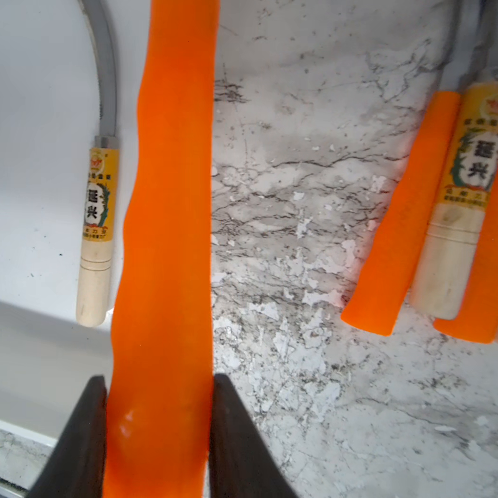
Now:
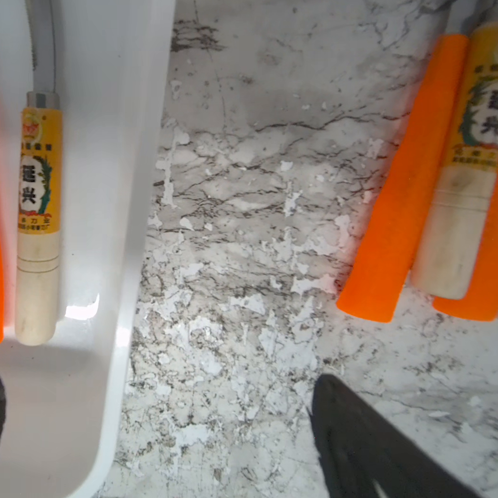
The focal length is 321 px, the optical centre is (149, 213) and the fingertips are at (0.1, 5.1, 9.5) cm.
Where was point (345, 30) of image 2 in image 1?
[350, 86]
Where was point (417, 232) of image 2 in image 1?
[414, 258]
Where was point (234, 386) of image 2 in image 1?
[251, 380]
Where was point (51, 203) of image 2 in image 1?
[108, 219]
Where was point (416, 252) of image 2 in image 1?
[413, 275]
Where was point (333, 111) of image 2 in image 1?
[340, 152]
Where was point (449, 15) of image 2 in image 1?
[442, 75]
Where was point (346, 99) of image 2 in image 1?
[352, 142]
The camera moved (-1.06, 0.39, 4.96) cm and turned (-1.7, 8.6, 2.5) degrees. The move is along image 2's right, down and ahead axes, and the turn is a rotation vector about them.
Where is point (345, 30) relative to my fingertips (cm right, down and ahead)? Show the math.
Match in image 1: (350, 86)
Lens distortion: small
With the camera's turn undone = (350, 86) rotated by (1.7, -8.6, -2.5) degrees = (285, 78)
Parallax in x = 285 - 345 = -60 px
Pixels from centre = 285 - 149 = 136 px
Depth = (focal length * move right - pixels from centre * move ahead) / parallax = (321 * (-1.06) - 136 * 4.96) / (-60) = (-340.26 - 674.56) / (-60) = -1014.82 / (-60) = 16.9 cm
Right of the camera ~ 10.3 cm
Down from the camera ~ -9.0 cm
From the fingertips = (right, down, depth) - fingertips = (10.3, -9.0, 16.9) - (0.1, 5.1, 9.5) = (10.2, -14.1, 7.4) cm
Between the fingers? no
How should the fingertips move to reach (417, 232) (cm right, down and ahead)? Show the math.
Match in image 1: (414, 258)
Lens distortion: small
With the camera's turn undone = (414, 258) rotated by (1.7, -8.6, -2.5) degrees = (342, 235)
Parallax in x = 342 - 417 = -75 px
Pixels from centre = 342 - 149 = 193 px
Depth = (focal length * move right - pixels from centre * move ahead) / parallax = (321 * (-1.06) - 193 * 4.96) / (-75) = (-340.26 - 957.28) / (-75) = -1297.54 / (-75) = 17.3 cm
Right of the camera = (x - centre x) * depth / focal length = (417 - 149) * 17.3 / 321 = 14.4 cm
Down from the camera = (y - centre y) * depth / focal length = (232 - 213) * 17.3 / 321 = 1.0 cm
From the fingertips = (right, down, depth) - fingertips = (14.4, 1.0, 17.3) - (0.1, 5.1, 9.5) = (14.3, -4.1, 7.8) cm
Between the fingers? no
